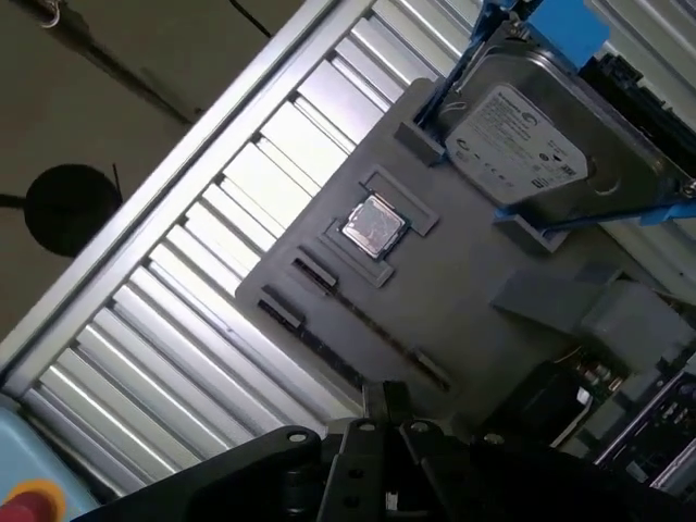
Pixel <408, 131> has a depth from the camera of 26.8 cm.
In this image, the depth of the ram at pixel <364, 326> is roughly 30.5 cm.
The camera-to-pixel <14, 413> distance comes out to 28.5 cm.
